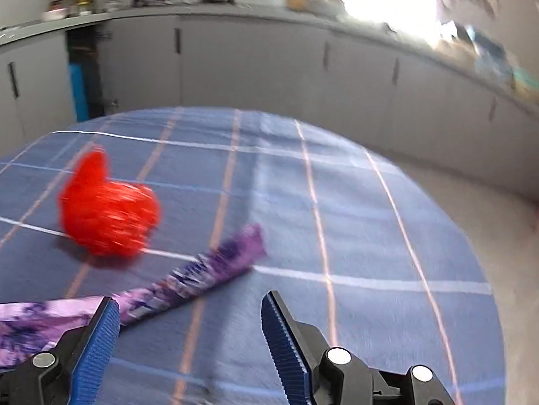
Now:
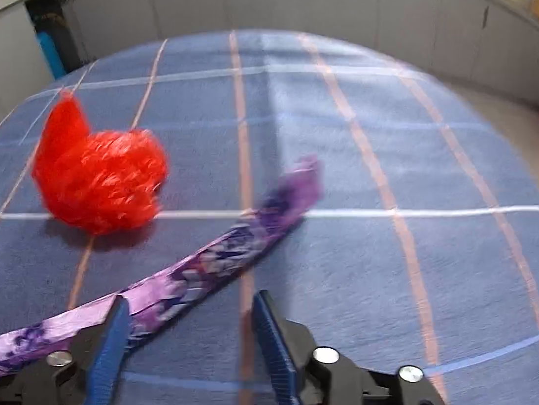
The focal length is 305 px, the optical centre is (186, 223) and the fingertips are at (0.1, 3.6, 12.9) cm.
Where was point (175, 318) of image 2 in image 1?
[140, 319]
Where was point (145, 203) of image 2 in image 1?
[136, 238]
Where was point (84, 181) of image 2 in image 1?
[95, 214]
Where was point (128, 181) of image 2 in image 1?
[127, 220]
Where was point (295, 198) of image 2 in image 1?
[243, 252]
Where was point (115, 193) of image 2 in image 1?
[115, 226]
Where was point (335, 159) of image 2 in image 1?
[290, 232]
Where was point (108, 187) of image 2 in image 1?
[111, 221]
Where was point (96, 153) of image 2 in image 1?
[107, 195]
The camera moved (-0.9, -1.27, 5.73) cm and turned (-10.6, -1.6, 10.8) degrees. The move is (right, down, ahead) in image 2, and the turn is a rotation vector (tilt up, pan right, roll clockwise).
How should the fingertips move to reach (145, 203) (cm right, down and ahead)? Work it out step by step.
Match in image 1: (136, 238)
Lens distortion: small
With the camera's turn undone = (136, 238) rotated by (10.6, 1.6, -10.8) degrees = (143, 190)
Parallax in y = 190 - 203 = -13 px
Pixels from centre = 190 - 223 = -33 px
Depth = (focal length * move down - pixels from centre * move ahead) / parallax = (305 * (-1.27) - (-33) * 5.73) / (-13) = (-387.35 - (-189.09)) / (-13) = -198.26 / (-13) = 15.3 cm
Right of the camera = (x - centre x) * depth / focal length = (145 - 186) * 15.3 / 305 = -2.1 cm
Down from the camera = (y - centre y) * depth / focal length = (203 - 223) * 15.3 / 305 = -1.0 cm
From the fingertips = (right, down, depth) - fingertips = (-2.1, -1.0, 15.3) - (0.1, 3.6, 12.9) = (-2.2, -4.6, 2.4) cm
If I closed now, would that point be between the fingertips? no
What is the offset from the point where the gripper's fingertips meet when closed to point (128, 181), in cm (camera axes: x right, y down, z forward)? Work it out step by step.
Match in image 1: (127, 220)
Lens distortion: small
With the camera's turn undone = (127, 220) rotated by (10.6, 1.6, -10.8) degrees = (130, 174)
Parallax in y = 174 - 181 = -7 px, too small to triangulate
Depth ≈ 15.2 cm
Right of the camera = (x - centre x) * depth / focal length = (128 - 186) * 15.2 / 305 = -2.9 cm
Down from the camera = (y - centre y) * depth / focal length = (181 - 223) * 15.2 / 305 = -2.1 cm
From the fingertips = (right, down, depth) - fingertips = (-2.9, -2.1, 15.2) - (0.1, 3.6, 12.9) = (-3.0, -5.7, 2.3) cm
If I closed now, would that point be between the fingertips? no
